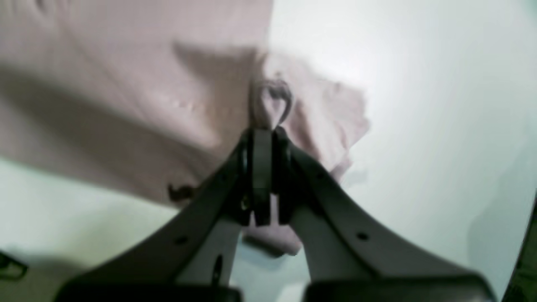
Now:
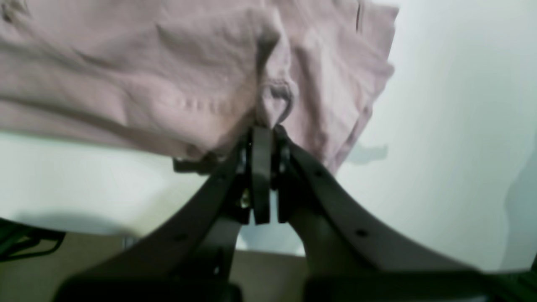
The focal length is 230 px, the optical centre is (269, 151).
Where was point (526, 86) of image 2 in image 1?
[473, 187]
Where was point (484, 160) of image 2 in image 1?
[438, 248]
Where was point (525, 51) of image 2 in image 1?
[471, 159]
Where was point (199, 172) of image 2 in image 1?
hidden
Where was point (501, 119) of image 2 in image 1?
[452, 213]
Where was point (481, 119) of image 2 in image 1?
[436, 211]
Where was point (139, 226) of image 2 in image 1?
hidden
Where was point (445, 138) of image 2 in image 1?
[404, 225]
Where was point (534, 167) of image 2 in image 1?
[483, 258]
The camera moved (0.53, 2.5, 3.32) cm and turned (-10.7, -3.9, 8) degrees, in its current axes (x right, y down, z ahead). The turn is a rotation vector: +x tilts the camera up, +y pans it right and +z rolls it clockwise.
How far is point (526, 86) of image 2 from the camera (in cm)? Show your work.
In image 1: (473, 187)
Lens distortion: too large to triangulate
Estimated depth ≈ 24.4 cm
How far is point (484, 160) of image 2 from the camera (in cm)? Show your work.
In image 1: (438, 248)
Lens distortion: small
Corrected for the turn = (438, 248) rotated by (10.7, 3.9, -8) degrees = (463, 180)
Parallax in x = 463 − 484 = -21 px
Pixels from centre = 463 − 269 = 194 px
Depth = (focal length × move right − pixels from centre × move ahead) / parallax = (230 × 0.53 − 194 × 3.32) / (-21) = (121.9 − 644.08) / (-21) = -522.18 / (-21) = 24.9 cm
